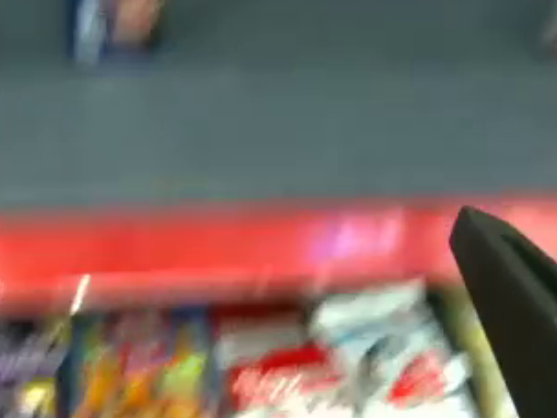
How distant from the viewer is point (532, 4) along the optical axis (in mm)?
552

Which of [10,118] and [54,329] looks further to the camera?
[54,329]

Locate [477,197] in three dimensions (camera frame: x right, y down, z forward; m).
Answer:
(0.100, -0.005, 0.329)

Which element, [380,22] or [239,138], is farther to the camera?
[380,22]

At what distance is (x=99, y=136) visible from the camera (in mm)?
325

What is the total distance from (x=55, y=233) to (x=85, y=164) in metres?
0.048

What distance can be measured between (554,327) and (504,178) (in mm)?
259

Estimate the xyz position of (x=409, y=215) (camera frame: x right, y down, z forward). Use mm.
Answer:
(64, 4, 317)

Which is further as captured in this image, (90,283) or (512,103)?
(512,103)

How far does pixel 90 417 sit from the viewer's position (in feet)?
1.924

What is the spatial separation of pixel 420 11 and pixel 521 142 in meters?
0.185

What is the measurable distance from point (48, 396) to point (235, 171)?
0.428 m

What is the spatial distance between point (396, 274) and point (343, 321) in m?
0.403

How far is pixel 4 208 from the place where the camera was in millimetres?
270

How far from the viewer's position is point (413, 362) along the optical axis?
700 millimetres

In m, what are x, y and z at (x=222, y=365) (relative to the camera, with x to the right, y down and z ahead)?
(-0.063, 0.177, 0.668)

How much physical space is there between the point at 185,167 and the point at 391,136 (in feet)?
0.408

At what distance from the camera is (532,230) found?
34.1cm

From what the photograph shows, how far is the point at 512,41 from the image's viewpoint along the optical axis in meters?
0.492

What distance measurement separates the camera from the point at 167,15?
456mm

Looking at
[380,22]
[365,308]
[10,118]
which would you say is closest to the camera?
[10,118]

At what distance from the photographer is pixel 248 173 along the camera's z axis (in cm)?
31.7

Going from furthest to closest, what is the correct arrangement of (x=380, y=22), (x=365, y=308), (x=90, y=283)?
(x=365, y=308) → (x=380, y=22) → (x=90, y=283)
